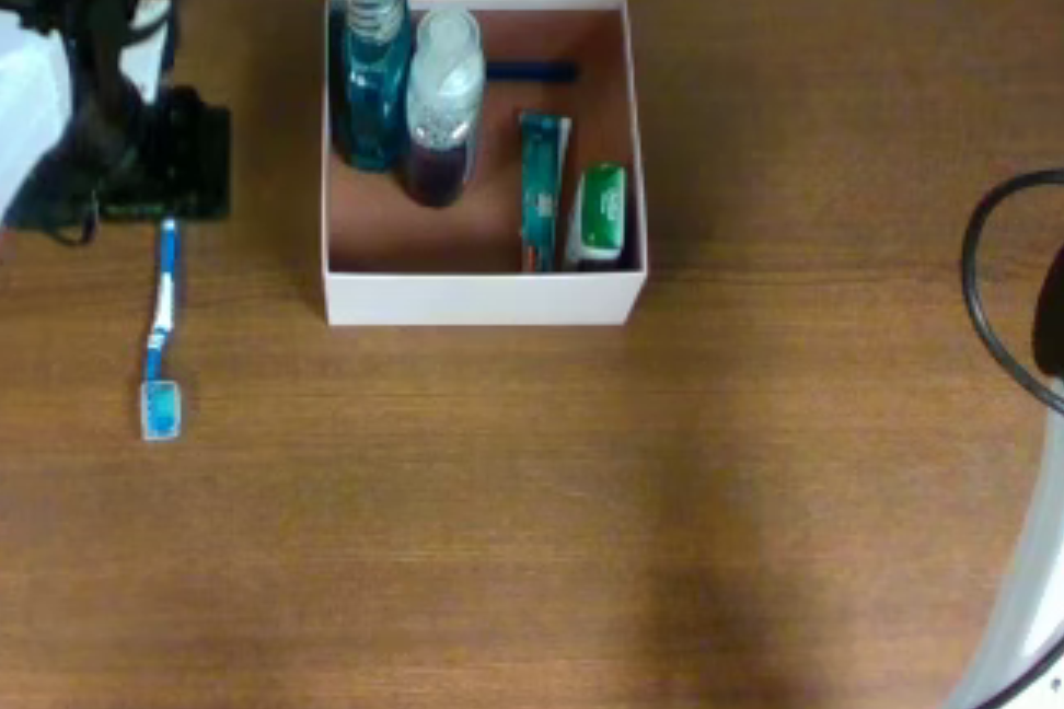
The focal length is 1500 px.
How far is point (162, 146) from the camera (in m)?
0.774
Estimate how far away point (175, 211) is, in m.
0.773
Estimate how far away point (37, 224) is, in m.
0.801
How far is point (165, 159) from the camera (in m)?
0.772
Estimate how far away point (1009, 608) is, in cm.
67.9
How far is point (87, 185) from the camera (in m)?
0.750
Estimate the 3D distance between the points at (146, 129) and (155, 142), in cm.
1.9
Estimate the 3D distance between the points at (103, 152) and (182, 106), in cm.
7.1
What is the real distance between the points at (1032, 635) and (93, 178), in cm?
48.2
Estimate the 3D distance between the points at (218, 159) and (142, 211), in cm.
5.0
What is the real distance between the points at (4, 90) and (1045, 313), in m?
0.456
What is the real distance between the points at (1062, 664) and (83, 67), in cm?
49.6
